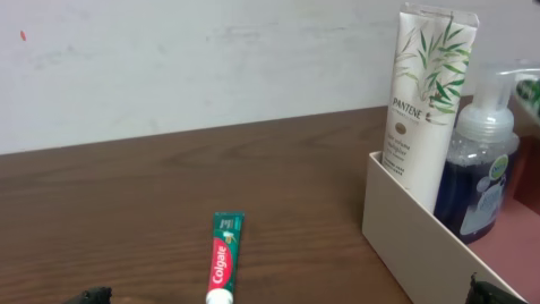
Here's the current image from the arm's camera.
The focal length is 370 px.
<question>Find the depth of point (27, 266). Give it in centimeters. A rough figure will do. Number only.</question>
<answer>35</answer>
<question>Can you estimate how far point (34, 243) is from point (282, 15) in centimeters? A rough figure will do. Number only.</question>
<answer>44</answer>
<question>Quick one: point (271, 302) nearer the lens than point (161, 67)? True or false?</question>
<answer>true</answer>
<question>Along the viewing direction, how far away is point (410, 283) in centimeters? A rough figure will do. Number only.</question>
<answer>28</answer>
